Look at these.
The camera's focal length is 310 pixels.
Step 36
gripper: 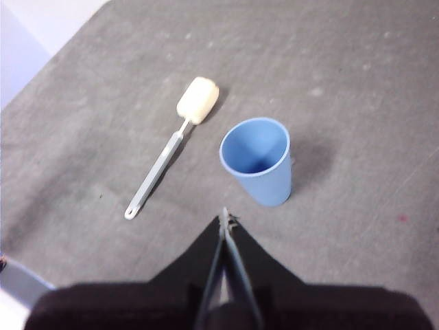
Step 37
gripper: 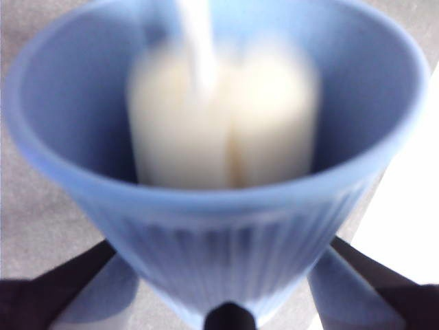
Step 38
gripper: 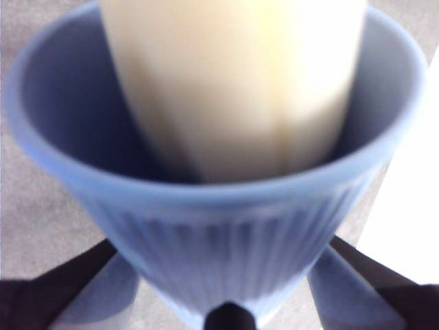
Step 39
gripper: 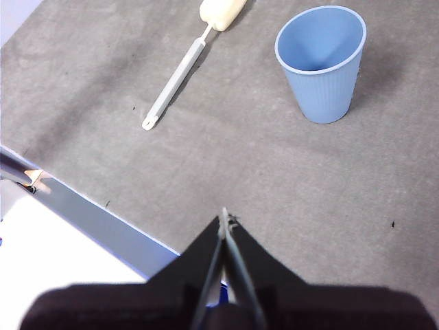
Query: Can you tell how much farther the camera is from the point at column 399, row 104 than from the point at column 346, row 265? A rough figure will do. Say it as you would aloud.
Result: five centimetres
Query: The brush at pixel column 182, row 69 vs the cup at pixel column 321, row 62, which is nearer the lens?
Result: the cup
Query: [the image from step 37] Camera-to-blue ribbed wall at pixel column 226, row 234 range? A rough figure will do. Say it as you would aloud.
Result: five centimetres
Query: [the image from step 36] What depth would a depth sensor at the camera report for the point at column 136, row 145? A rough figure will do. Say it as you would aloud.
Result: fifty-seven centimetres
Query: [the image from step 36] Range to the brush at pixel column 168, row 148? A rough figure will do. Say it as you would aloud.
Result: fifty-three centimetres
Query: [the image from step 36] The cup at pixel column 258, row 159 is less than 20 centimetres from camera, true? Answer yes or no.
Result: no
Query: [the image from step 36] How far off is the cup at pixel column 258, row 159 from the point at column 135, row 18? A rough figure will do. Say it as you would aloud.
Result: sixty-four centimetres
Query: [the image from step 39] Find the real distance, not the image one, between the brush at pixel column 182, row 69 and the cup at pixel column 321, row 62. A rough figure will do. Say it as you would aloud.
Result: twenty-one centimetres
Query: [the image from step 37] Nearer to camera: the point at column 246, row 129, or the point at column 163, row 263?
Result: the point at column 163, row 263
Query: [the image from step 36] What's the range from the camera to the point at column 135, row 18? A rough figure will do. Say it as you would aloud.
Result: eighty-five centimetres
